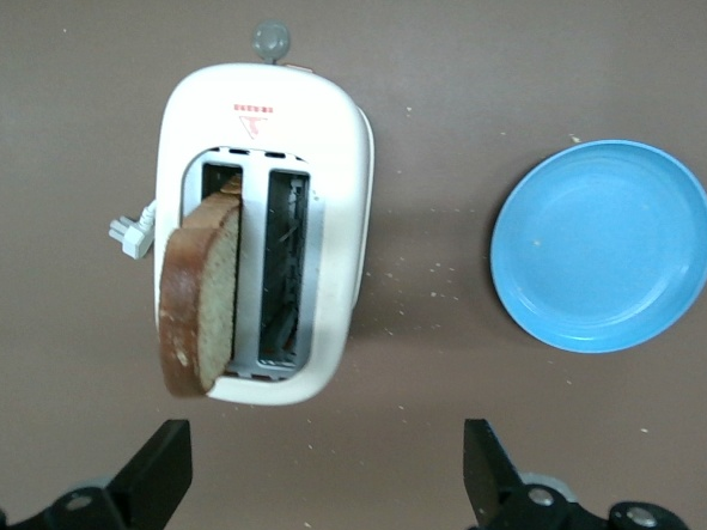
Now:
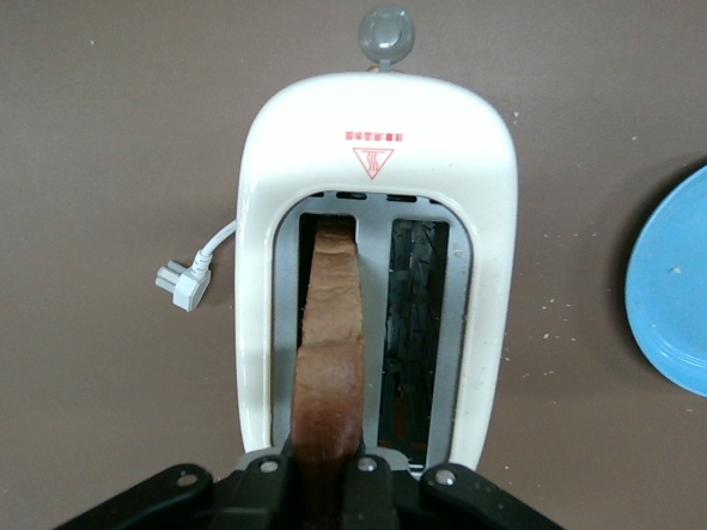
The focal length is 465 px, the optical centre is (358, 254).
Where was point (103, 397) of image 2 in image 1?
[60, 334]
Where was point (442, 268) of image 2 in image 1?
[305, 209]
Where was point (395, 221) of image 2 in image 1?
[272, 173]
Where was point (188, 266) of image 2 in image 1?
[136, 220]
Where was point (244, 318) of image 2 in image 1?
[160, 241]
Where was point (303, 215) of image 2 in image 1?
[205, 165]
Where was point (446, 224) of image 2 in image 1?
[308, 176]
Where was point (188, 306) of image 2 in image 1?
[135, 254]
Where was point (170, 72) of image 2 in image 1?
[129, 59]
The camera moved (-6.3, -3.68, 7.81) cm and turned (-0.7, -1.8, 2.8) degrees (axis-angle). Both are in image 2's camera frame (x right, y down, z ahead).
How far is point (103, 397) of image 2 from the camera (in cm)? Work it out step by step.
Match in image 1: (60, 334)
Lens distortion: small
With the camera's turn undone = (60, 334) rotated by (0.7, 1.8, -2.8) degrees = (85, 340)
Disparity in y = 340 − 397 = -57 px
Pixels from centre = 340 − 254 = 86 px
Depth = (focal length × move down − pixels from centre × move ahead) ÷ disparity = (465 × (-3.68) − 86 × 7.81) ÷ (-57) = (-1711.2 − 671.66) ÷ (-57) = -2382.86 ÷ (-57) = 41.8 cm
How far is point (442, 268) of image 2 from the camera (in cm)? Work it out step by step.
Match in image 1: (305, 209)
Lens distortion: small
With the camera's turn undone = (305, 209) rotated by (0.7, 1.8, -2.8) degrees = (317, 206)
Disparity in x = 317 − 442 = -125 px
Pixels from centre = 317 − 358 = -41 px
Depth = (focal length × move right − pixels from centre × move ahead) ÷ disparity = (465 × (-6.3) − (-41) × 7.81) ÷ (-125) = (-2929.5 − (-320.21)) ÷ (-125) = -2609.29 ÷ (-125) = 20.9 cm
